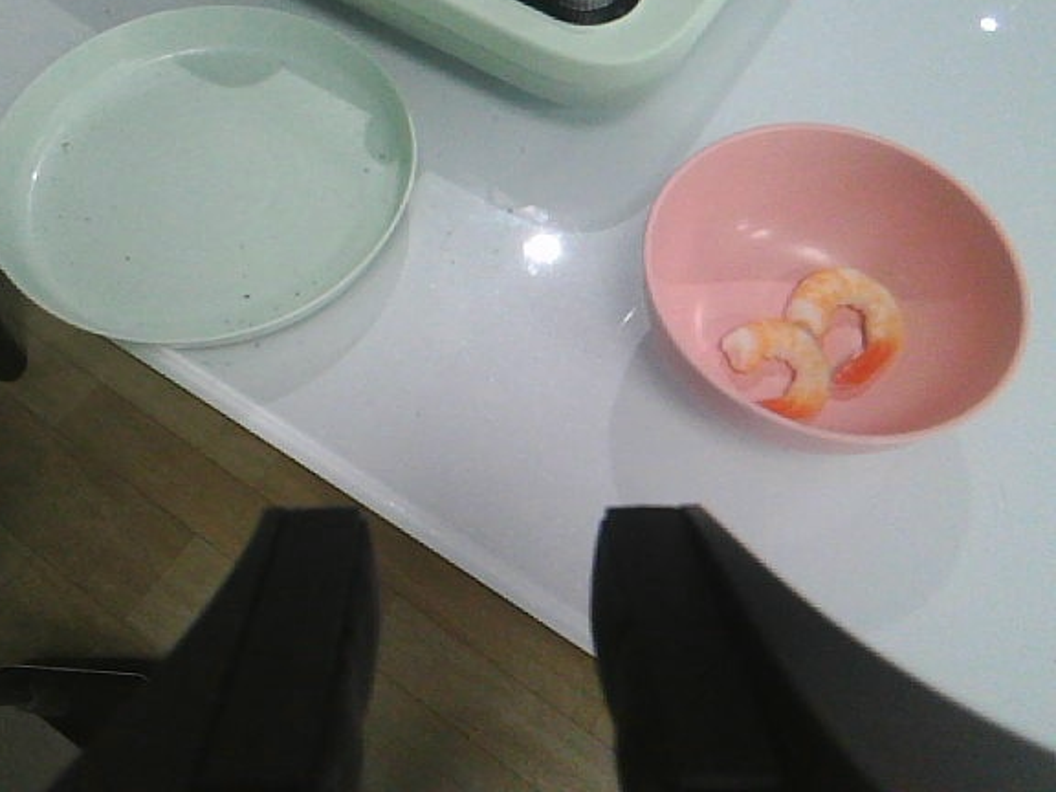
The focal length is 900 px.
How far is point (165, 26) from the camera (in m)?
0.437
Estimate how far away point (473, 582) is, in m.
0.338
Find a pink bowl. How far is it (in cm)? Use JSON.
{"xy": [776, 204], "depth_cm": 37.1}
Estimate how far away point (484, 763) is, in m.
1.004
